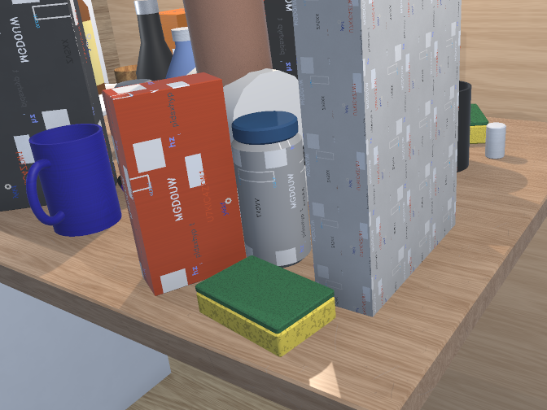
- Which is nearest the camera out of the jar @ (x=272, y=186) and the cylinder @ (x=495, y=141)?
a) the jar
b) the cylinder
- a) the jar
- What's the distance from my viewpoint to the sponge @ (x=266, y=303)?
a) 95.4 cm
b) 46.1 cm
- b) 46.1 cm
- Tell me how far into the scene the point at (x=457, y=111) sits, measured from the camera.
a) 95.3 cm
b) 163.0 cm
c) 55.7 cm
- c) 55.7 cm
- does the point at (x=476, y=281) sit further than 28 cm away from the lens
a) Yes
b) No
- a) Yes
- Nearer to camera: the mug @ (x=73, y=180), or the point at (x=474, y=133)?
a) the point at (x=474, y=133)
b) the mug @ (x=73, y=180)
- b) the mug @ (x=73, y=180)
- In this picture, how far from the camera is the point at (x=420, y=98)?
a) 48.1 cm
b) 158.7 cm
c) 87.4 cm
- a) 48.1 cm
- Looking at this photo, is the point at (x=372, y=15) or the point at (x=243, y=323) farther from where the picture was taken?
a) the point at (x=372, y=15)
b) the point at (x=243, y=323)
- b) the point at (x=243, y=323)
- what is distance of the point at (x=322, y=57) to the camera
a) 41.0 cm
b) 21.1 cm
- a) 41.0 cm
